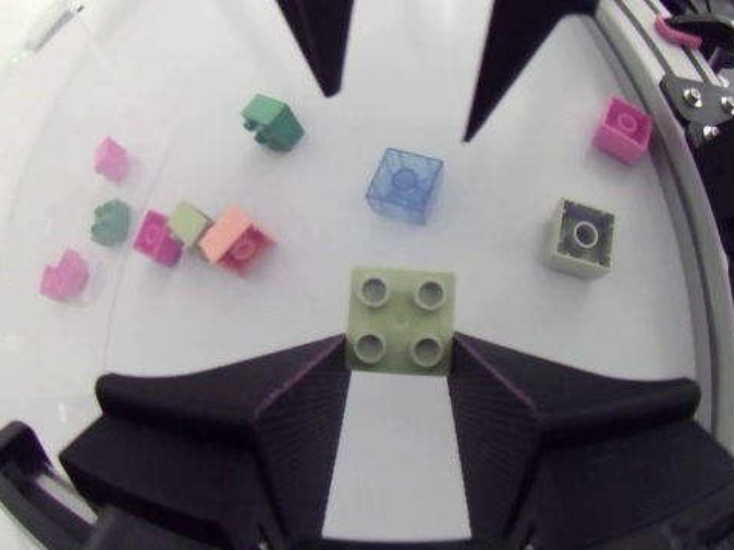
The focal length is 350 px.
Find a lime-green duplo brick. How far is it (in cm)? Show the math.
Pixel: (404, 317)
Edge pixels: (397, 374), (404, 268)
Apparent size = √((404 − 397)² + (374 − 268)²) = 106 px
True size ≈ 3.0 cm
Depth = focal length × true size ÷ apparent size = 350 × 3.0 ÷ 106 = 9.9 cm
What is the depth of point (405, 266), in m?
0.18
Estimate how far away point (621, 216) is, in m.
0.17
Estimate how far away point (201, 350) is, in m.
0.18
